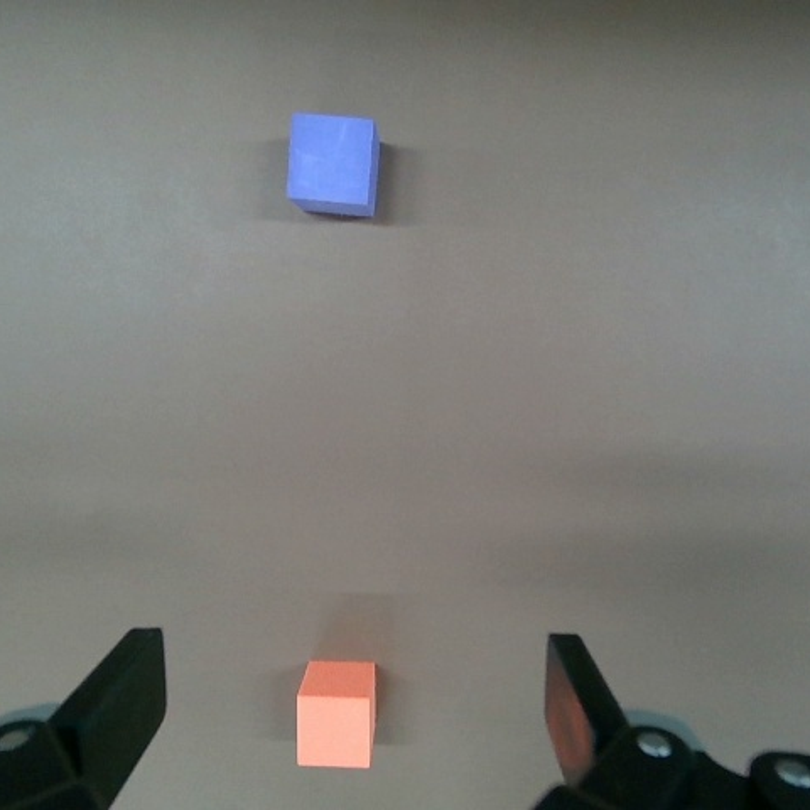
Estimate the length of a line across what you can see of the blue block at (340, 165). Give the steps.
True size ≈ 6.3 cm
Edge pixels: (290, 162), (377, 168)
Apparent size = √((377 − 290)² + (168 − 162)²) = 87 px
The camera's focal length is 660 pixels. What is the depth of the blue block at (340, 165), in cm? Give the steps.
Distance from the camera = focal length × true size ÷ apparent size = 660 × 6.3 ÷ 87 = 47.8 cm
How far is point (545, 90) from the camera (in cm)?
51.1
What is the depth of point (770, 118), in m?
0.511
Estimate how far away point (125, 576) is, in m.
0.578
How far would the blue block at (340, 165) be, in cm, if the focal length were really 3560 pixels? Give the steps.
Distance from the camera = focal length × true size ÷ apparent size = 3560 × 6.3 ÷ 87 = 257.8 cm
